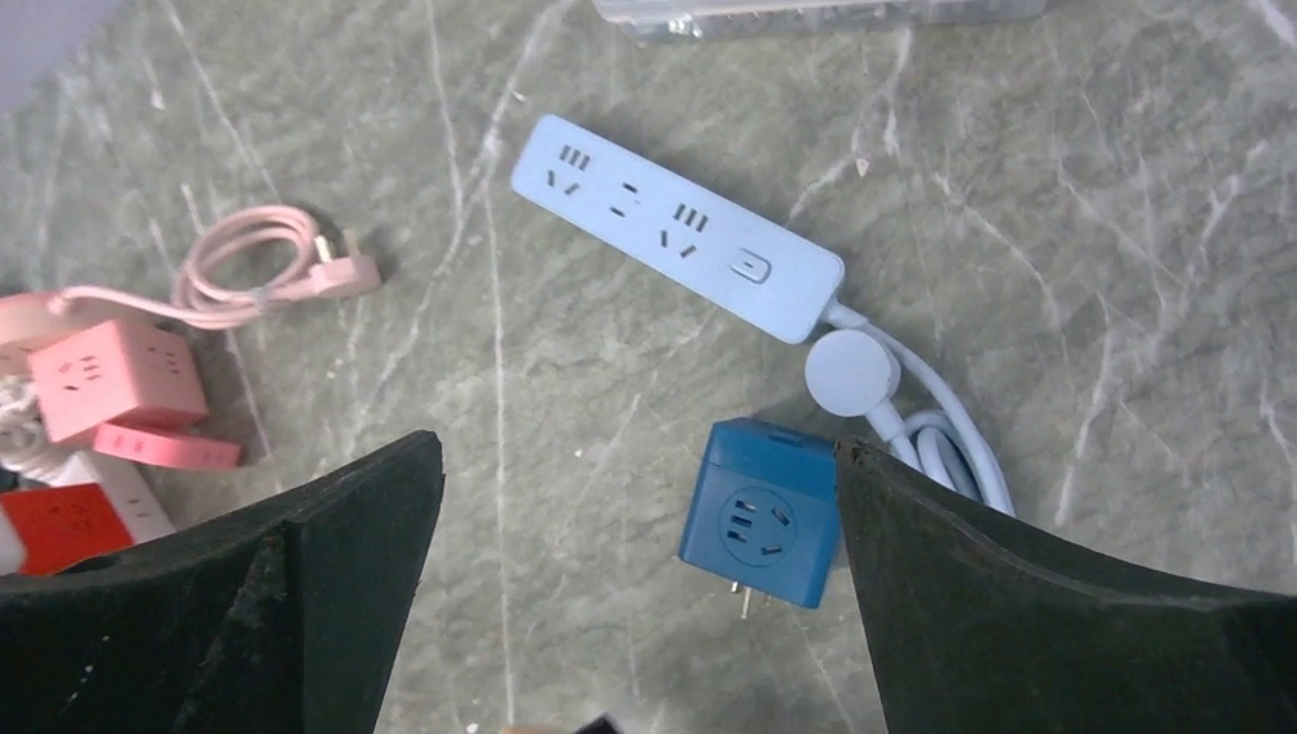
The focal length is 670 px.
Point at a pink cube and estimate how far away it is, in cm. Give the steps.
Pixel: (115, 375)
Edge pixels: (102, 324), (128, 425)
Size in the image = √((128 − 102)² + (425 − 324)²) = 104 px
True size ≈ 6.3 cm
Depth = focal length × true size / size in the image = 670 × 6.3 / 104 = 40.6 cm
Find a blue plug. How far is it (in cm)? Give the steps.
Pixel: (763, 526)
Edge pixels: (745, 584), (791, 432)
Size in the image = √((791 − 745)² + (584 − 432)²) = 159 px
True size ≈ 6.3 cm
Depth = focal length × true size / size in the image = 670 × 6.3 / 159 = 26.5 cm
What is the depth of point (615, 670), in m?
0.34
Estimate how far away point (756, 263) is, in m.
0.30
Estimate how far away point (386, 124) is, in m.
0.41
